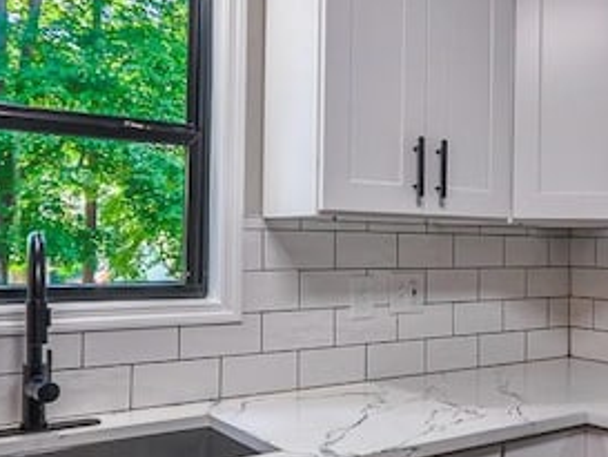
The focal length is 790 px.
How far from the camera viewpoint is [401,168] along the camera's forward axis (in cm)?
203

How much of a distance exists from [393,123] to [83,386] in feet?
3.20

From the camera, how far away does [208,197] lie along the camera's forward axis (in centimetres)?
216

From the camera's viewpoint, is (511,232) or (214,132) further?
(511,232)

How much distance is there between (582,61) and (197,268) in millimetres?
1205

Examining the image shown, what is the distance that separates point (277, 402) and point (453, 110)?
0.90 metres

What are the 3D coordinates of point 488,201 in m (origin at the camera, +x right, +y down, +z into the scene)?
(0.52, -0.08, 2.16)

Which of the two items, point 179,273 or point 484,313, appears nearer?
point 179,273

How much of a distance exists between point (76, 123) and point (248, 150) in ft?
1.37

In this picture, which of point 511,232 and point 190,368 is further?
point 511,232

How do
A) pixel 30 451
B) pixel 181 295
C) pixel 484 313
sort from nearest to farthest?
pixel 30 451, pixel 181 295, pixel 484 313

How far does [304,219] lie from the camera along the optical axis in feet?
7.10

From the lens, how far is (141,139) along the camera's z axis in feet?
6.91

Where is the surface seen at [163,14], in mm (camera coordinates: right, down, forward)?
(-349, -553, 2164)

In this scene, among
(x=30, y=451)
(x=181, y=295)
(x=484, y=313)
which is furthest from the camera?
(x=484, y=313)

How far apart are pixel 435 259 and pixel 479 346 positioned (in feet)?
1.13

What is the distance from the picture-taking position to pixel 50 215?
2.02 metres

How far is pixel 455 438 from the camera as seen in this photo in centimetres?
167

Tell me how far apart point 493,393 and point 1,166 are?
1.34 metres

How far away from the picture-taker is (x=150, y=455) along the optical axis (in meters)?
1.90

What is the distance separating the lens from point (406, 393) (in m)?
2.15

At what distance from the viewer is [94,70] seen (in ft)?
6.79

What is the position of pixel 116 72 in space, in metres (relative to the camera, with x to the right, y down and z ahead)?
(-0.45, -0.39, 2.10)
